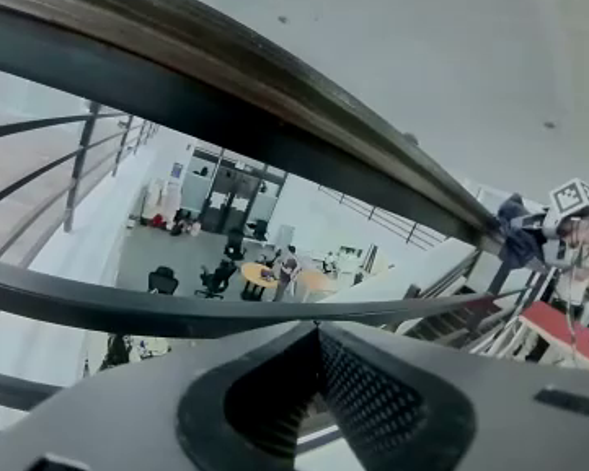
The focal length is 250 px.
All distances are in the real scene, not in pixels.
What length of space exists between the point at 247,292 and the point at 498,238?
21.303 feet

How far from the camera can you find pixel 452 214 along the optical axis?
0.353 metres

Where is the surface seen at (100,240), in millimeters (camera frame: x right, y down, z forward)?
(-1183, 61, 1328)

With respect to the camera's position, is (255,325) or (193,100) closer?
(193,100)

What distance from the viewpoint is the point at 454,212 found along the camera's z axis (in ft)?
1.152

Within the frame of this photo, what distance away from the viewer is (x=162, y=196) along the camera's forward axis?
295.07 inches

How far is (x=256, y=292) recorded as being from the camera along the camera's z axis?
6.600 metres

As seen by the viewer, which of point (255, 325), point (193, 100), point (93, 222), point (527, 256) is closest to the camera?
point (193, 100)

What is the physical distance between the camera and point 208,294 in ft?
19.063

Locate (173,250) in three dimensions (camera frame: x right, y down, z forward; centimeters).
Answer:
(-360.3, 49.7, 713.6)

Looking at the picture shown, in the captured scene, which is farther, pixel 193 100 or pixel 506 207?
pixel 506 207

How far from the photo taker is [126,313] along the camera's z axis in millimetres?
200

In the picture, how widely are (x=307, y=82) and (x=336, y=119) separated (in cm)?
4.1

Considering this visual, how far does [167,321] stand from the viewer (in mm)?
222

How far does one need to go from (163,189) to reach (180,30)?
27.913 feet

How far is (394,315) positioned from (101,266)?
1.414 meters

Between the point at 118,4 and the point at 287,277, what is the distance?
6580 millimetres

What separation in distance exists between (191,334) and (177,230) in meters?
8.761

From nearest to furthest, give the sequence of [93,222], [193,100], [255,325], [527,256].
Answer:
[193,100] → [255,325] → [527,256] → [93,222]

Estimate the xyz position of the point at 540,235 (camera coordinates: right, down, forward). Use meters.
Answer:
(0.497, 0.018, 0.369)

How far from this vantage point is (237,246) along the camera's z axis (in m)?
7.466

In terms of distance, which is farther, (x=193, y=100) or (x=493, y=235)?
(x=493, y=235)

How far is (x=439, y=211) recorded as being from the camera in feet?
1.097
